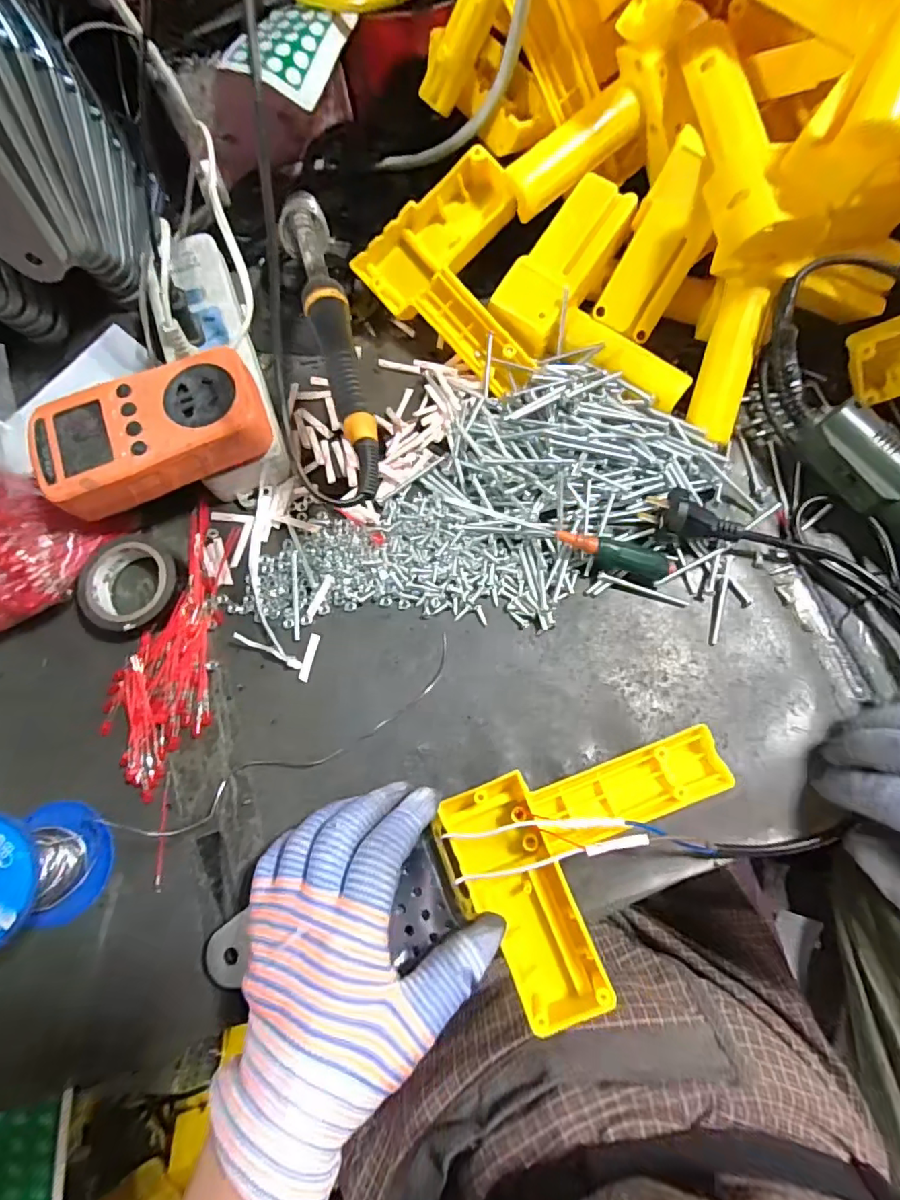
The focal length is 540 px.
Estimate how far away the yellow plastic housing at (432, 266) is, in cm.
36.4
